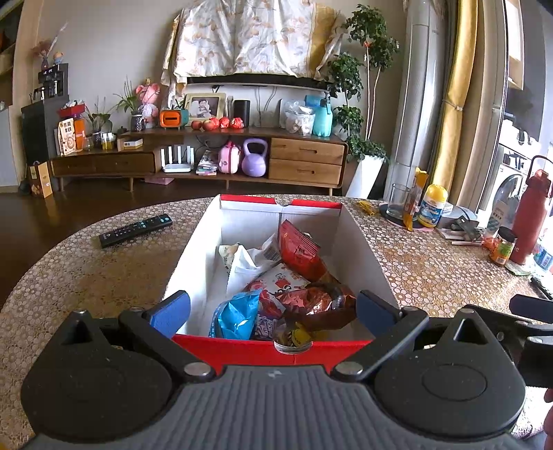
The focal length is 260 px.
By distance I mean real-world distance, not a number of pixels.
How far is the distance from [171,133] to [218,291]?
1566 mm

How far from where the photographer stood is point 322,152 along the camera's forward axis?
5.302ft

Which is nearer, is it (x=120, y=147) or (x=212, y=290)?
(x=212, y=290)

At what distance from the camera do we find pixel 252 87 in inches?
67.27

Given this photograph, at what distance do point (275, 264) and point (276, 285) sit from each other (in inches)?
1.72

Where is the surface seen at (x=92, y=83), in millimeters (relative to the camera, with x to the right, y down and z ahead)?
(-1589, -1282, 1566)

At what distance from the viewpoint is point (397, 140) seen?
5.210 ft

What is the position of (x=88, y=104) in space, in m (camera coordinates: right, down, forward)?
(-1.659, -1.130, 1.656)

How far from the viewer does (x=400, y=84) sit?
1.47m

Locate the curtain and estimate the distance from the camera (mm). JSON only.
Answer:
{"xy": [452, 114], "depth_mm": 1248}

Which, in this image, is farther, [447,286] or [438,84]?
[438,84]

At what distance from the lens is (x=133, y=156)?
163.4cm

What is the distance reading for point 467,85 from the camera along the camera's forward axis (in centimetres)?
110.8

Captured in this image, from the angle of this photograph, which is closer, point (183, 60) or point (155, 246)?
point (155, 246)

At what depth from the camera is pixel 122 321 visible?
80 mm

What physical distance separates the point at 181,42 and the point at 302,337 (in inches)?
77.32

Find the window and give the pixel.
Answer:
(518,114)

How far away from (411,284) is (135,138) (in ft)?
6.42

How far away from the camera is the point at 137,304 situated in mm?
316
